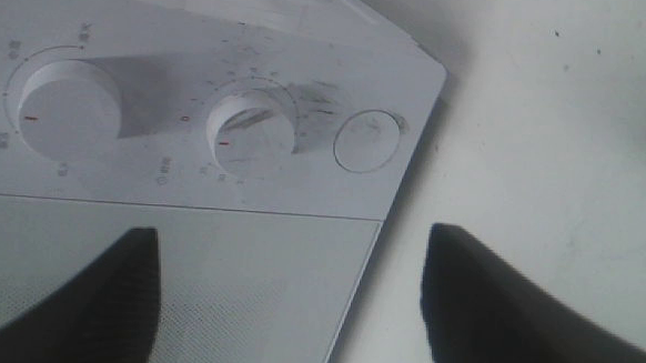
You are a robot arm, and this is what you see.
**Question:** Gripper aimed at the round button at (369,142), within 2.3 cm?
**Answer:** no

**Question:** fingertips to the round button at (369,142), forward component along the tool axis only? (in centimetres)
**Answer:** 15.1

